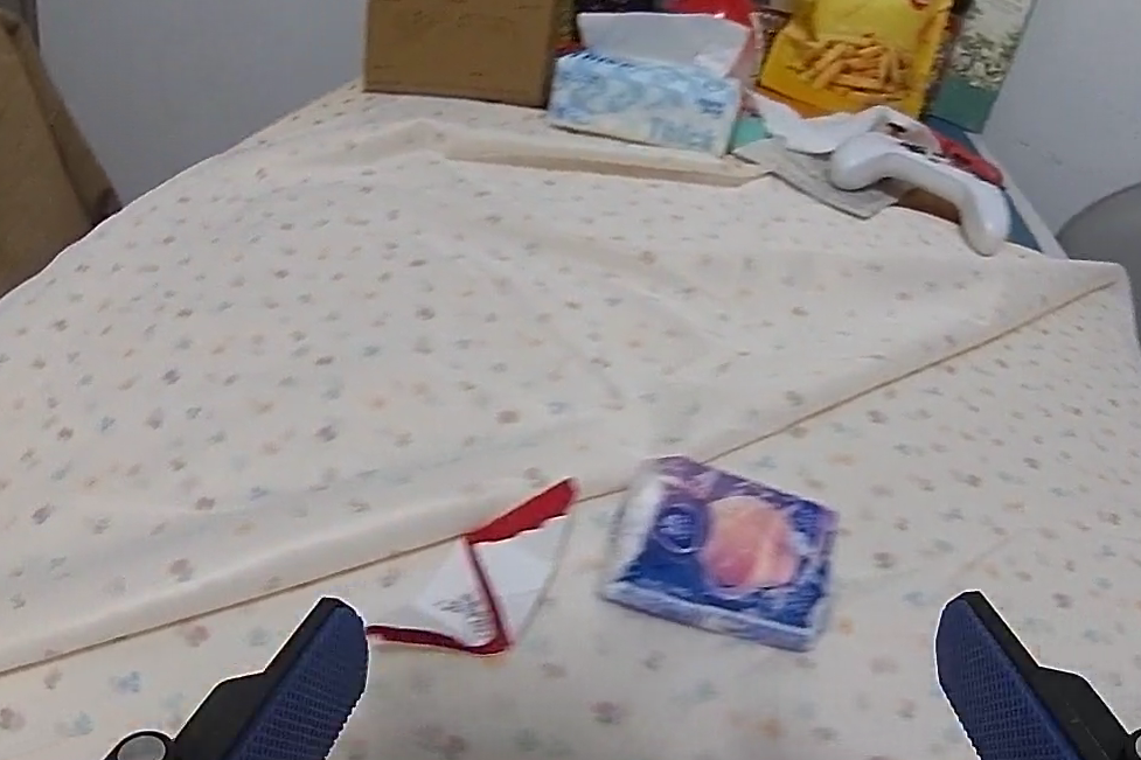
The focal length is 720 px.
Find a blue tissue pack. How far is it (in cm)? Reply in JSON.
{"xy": [722, 552], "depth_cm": 23.3}
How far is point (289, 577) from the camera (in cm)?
20.6
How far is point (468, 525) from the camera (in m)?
0.238
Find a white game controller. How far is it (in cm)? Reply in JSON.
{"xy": [871, 158], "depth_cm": 53.1}
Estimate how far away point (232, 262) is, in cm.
33.1
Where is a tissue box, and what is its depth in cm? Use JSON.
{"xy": [625, 99], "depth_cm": 50.0}
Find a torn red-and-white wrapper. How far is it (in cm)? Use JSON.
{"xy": [475, 605], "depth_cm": 21.9}
